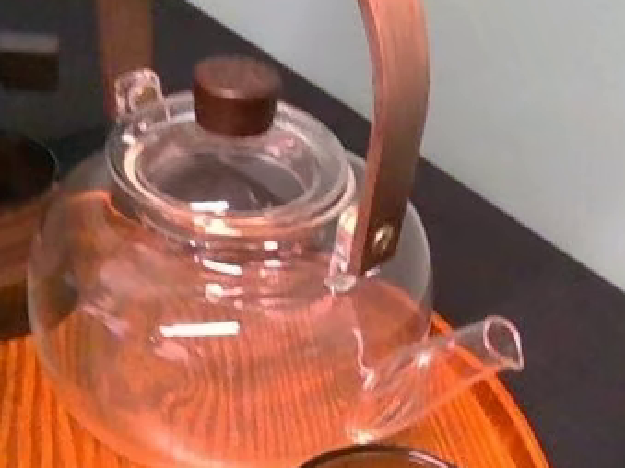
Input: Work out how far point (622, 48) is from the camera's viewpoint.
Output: 0.354 metres, roughly.
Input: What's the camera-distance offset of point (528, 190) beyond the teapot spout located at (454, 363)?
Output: 0.215 metres behind.
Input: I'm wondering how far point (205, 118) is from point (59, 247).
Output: I get 0.063 metres.
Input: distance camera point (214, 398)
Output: 0.221 metres from the camera.
